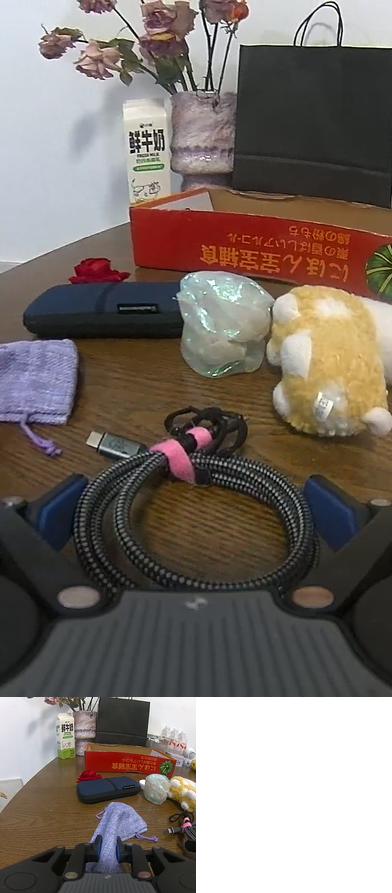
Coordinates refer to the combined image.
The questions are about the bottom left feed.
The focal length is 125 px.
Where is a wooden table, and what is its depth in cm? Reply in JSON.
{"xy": [42, 814], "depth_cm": 21.3}
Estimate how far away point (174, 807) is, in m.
0.256
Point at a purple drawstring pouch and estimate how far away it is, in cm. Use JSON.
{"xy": [119, 819], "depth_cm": 17.0}
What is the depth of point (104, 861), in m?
0.109
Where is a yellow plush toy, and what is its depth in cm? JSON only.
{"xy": [184, 795], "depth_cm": 23.3}
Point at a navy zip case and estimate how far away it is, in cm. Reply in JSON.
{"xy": [107, 790], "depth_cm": 24.5}
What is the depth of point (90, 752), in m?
0.349
